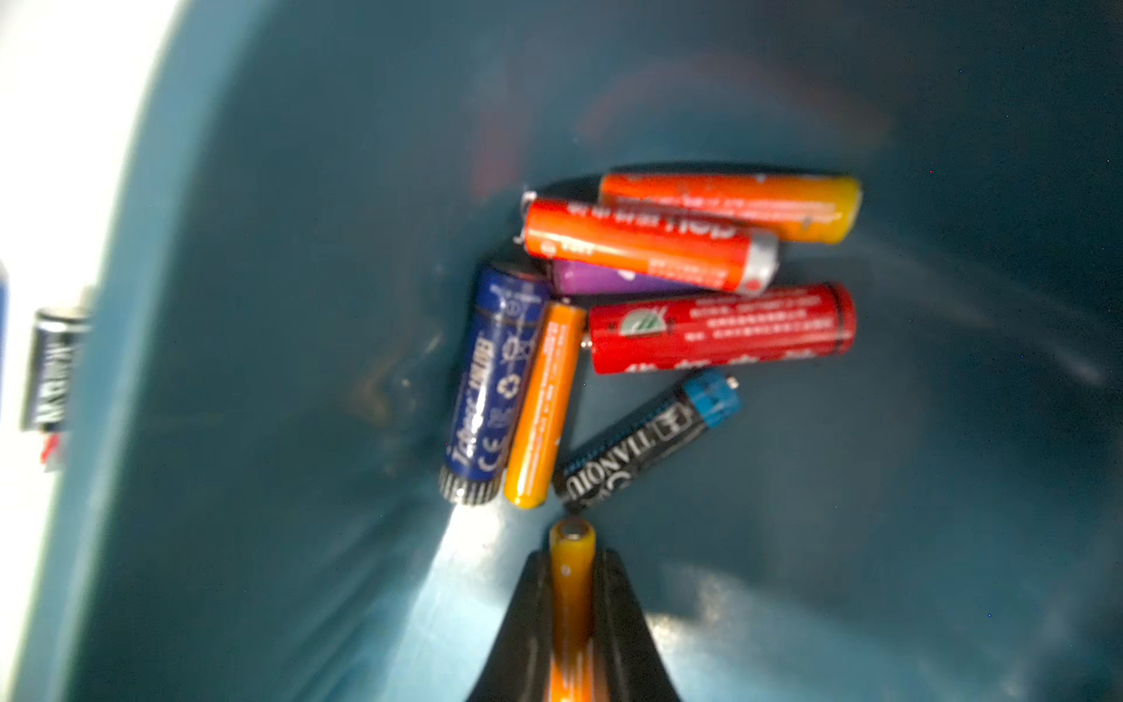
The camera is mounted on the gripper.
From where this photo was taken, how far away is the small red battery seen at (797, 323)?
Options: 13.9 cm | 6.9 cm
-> 6.9 cm
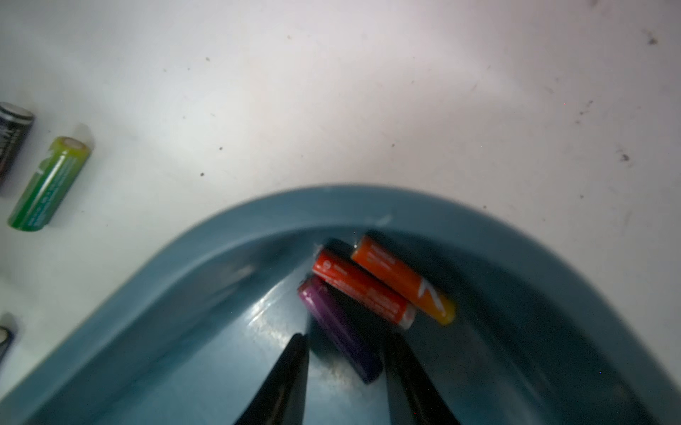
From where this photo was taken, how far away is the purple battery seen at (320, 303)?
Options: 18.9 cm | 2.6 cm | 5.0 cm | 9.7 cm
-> 9.7 cm
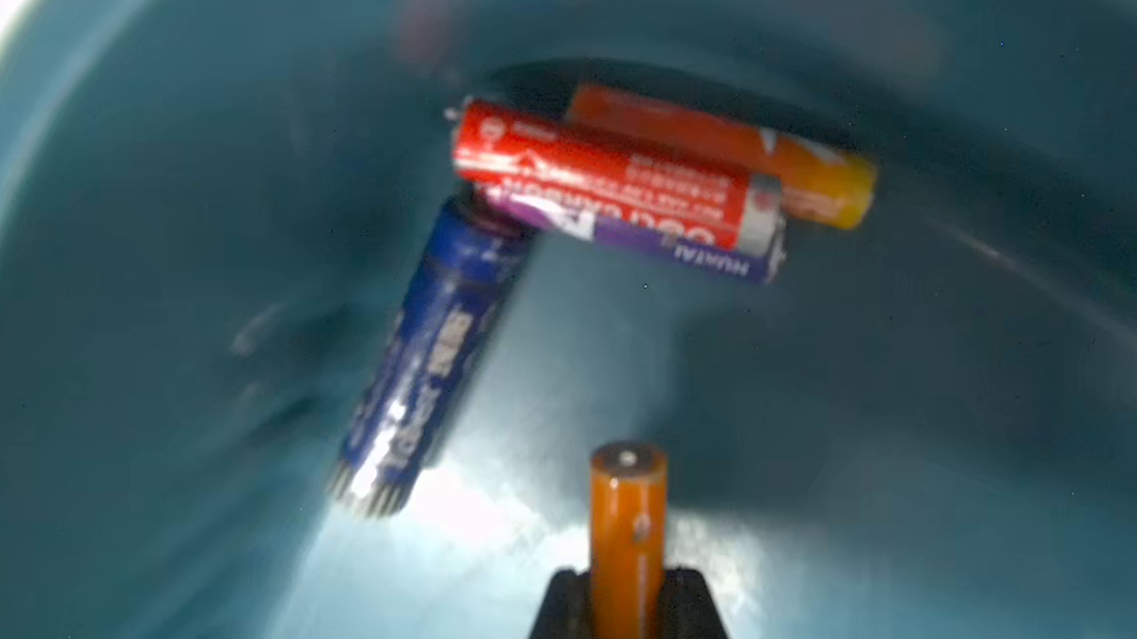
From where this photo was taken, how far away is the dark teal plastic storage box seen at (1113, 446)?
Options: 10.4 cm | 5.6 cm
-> 10.4 cm
